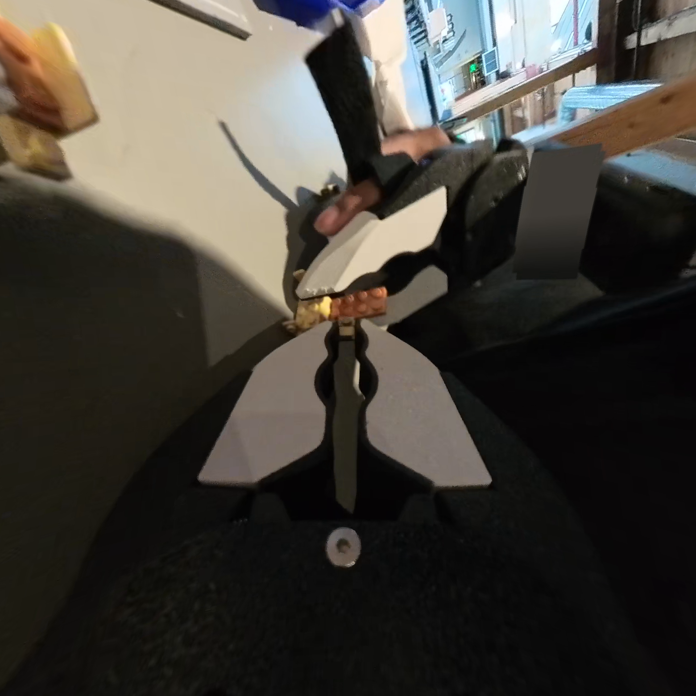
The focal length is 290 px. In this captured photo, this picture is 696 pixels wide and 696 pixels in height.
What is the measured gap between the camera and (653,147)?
136.38 inches

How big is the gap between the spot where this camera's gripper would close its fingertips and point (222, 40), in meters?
0.157

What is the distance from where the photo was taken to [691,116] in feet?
3.734

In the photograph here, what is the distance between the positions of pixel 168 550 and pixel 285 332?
11.1 centimetres

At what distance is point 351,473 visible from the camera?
0.190 meters

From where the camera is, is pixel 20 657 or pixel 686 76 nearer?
pixel 20 657

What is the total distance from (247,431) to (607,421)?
25.6 centimetres

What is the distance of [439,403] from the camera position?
8.3 cm

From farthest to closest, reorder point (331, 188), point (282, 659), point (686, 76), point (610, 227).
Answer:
1. point (686, 76)
2. point (331, 188)
3. point (610, 227)
4. point (282, 659)

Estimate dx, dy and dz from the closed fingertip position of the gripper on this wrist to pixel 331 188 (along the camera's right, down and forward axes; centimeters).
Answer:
(-1.2, -10.8, 7.5)

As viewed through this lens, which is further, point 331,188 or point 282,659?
point 331,188

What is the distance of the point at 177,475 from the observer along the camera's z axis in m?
0.064

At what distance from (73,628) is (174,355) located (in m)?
0.069

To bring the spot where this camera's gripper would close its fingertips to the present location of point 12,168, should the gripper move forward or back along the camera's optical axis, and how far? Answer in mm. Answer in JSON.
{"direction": "back", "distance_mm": 73}

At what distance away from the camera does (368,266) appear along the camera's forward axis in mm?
154

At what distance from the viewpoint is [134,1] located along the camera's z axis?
10.6 cm

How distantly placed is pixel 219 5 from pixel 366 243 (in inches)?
5.28

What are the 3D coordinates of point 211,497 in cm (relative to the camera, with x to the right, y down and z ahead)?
(-2.8, 3.1, 6.0)

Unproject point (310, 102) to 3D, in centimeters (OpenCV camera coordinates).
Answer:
(-2.9, -19.2, 22.8)

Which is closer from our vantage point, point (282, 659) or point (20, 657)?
point (282, 659)

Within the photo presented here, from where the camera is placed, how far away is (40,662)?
4.1cm

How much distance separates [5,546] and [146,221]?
90 millimetres

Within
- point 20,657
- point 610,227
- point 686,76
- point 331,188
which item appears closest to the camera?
point 20,657

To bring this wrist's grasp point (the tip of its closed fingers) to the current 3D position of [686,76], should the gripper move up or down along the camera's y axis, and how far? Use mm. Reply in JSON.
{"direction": "up", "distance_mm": 1028}

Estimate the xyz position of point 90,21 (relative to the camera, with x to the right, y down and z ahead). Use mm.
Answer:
(-81, -102, 91)

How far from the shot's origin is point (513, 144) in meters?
0.157

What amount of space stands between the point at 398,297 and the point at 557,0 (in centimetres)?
689.3
